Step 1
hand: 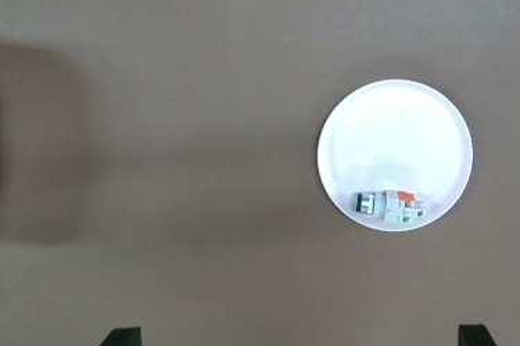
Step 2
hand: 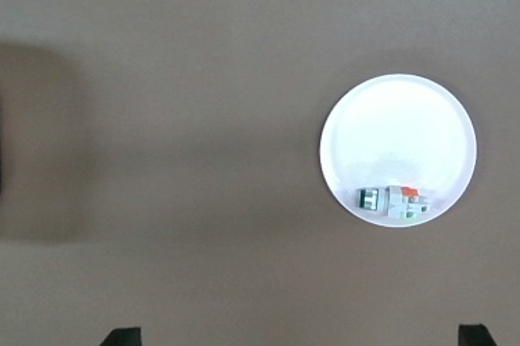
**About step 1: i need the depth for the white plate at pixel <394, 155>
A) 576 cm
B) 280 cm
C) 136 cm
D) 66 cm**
D

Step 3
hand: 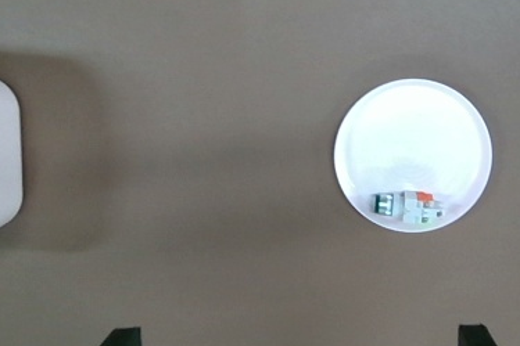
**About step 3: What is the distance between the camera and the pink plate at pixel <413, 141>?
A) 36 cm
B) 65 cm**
B

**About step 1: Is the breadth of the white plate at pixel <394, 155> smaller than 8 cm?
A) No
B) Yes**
A

